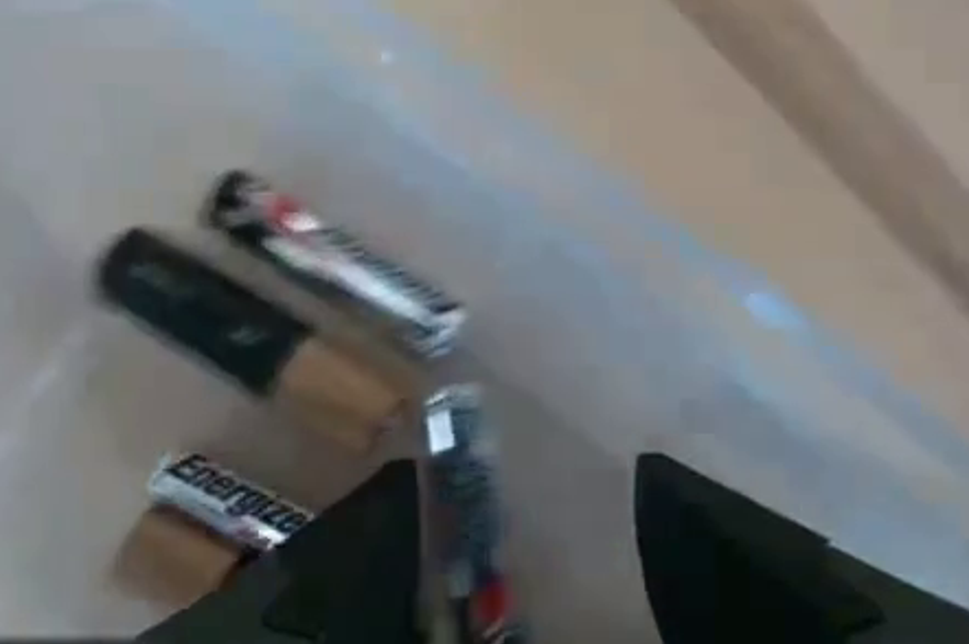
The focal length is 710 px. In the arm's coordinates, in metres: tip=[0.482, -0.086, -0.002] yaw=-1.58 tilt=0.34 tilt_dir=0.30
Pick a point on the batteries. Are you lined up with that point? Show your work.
Batteries: pixel (244, 329)
Where the gripper would land: (533, 481)
Gap right in the image: about -0.045 m
Gap up in the image: about 0.025 m
Image right, in the arm's axes = (cos(yaw), sin(yaw)) = (cos(-1.58), sin(-1.58)) = (-0.009, -1.000)
Image up, in the arm's axes = (-sin(yaw), cos(yaw)) = (1.000, -0.009)
Move = gap right * image right + gap up * image up = -0.045 * (-0.009, -1.000) + 0.025 * (1.000, -0.009) = (0.025, 0.045) m
New position = tip + move = (0.482, -0.086) + (0.025, 0.045) = (0.507, -0.041) m
Distance to move = sqrt(0.025^2 + 0.045^2) = 0.051 m
Lined up (within 0.02 m)? 0.051 >= 0.02, so no
